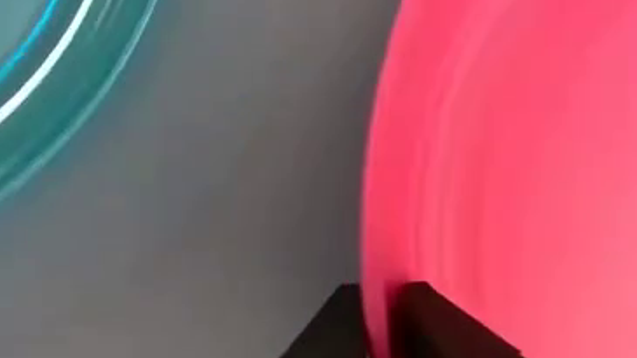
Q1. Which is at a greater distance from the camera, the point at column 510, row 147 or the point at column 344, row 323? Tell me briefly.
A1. Looks like the point at column 510, row 147.

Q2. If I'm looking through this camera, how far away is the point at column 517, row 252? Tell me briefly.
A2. Depth: 12 centimeters.

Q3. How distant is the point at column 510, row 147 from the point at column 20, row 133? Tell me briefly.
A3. They're about 9 centimeters apart.

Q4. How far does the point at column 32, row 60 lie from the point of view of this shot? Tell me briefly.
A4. About 10 centimeters from the camera.

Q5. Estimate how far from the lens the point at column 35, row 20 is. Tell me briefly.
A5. 10 centimeters from the camera.

